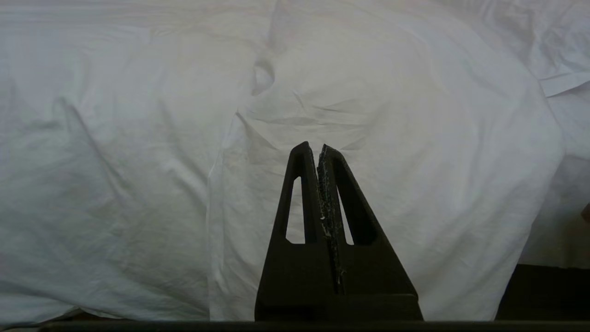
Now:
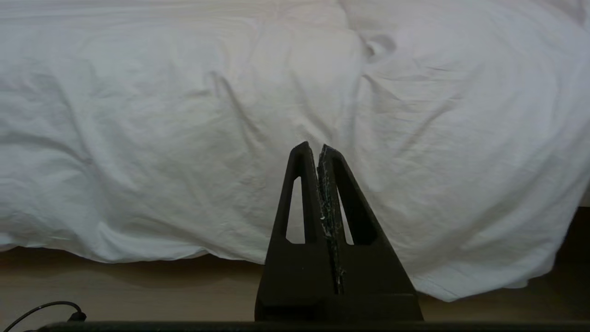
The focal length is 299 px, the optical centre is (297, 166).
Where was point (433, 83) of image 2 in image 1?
[320, 127]
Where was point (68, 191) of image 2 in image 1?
out of view
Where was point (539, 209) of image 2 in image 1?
[456, 294]
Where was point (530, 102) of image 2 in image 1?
[444, 157]
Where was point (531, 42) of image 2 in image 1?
[455, 75]
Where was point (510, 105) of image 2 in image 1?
[418, 161]
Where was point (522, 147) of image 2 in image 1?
[431, 219]
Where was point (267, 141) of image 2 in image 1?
[131, 189]
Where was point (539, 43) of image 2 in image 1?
[466, 75]
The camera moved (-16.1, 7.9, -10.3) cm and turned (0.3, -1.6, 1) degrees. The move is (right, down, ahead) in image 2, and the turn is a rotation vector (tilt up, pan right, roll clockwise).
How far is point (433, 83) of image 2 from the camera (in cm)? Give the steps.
Match in image 1: (320, 127)
Lens distortion: small
Corrected for the turn = (320, 127) rotated by (-0.3, 1.6, -1) degrees = (328, 128)
Shift in x = 328 - 433 = -105 px
Pixels from centre = 328 - 297 = 31 px
Depth = (focal length * move right - pixels from centre * move ahead) / shift = (299 * (-16.1) - 31 * (-10.3)) / (-105) = (-4813.9 - (-319.3)) / (-105) = -4494.6 / (-105) = 42.8 cm
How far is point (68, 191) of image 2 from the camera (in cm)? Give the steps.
Match in image 1: out of view, so can't triangulate
Depth by eye ≈ 54.6 cm
